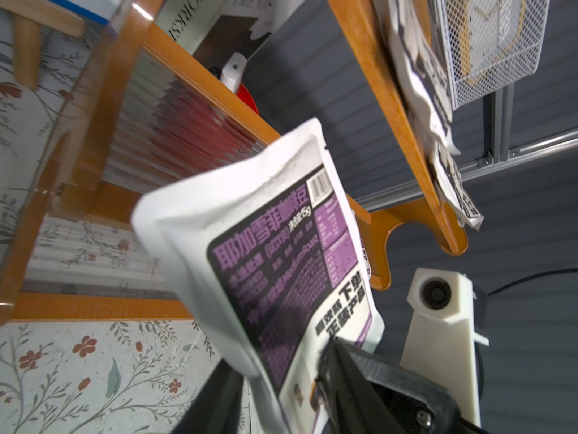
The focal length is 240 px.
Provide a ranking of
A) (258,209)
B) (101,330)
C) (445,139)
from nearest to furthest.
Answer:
(258,209)
(445,139)
(101,330)

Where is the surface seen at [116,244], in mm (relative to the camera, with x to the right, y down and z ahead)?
(-187, 28, 260)

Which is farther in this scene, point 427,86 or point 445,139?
point 445,139

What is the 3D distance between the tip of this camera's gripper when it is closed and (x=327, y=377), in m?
0.02

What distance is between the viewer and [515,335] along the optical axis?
0.59 m

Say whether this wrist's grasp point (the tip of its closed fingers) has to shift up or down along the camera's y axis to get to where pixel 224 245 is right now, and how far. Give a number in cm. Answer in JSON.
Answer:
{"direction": "up", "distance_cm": 4.2}

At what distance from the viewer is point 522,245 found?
0.62 meters

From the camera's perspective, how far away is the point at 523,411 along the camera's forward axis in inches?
21.58

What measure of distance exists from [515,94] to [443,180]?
20.54 inches

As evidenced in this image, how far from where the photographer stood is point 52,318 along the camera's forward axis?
0.629ft

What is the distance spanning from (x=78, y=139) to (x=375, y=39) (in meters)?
0.14

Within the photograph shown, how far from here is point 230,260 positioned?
0.238 feet

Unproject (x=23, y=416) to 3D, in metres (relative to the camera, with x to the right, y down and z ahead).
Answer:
(-0.205, 0.144, 0.184)

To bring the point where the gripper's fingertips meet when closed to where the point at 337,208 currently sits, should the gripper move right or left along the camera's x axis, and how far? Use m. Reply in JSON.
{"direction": "right", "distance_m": 0.025}

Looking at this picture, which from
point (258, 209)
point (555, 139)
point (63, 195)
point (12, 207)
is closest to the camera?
point (258, 209)

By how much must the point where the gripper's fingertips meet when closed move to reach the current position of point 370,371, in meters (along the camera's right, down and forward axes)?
(0.040, 0.018, 0.019)

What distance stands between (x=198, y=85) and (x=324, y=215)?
16.1 centimetres

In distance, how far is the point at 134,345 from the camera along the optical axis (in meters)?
0.25

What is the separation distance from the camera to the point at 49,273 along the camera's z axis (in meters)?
0.21

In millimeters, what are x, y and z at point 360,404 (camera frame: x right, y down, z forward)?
(19, 46, 64)

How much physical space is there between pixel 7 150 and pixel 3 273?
114mm

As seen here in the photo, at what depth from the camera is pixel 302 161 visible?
0.329ft

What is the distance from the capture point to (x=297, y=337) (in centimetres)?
9.3

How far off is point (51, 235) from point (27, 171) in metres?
0.06

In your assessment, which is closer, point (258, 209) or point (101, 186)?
point (258, 209)

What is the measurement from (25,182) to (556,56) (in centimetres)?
79.4

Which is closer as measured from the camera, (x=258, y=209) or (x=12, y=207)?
(x=258, y=209)
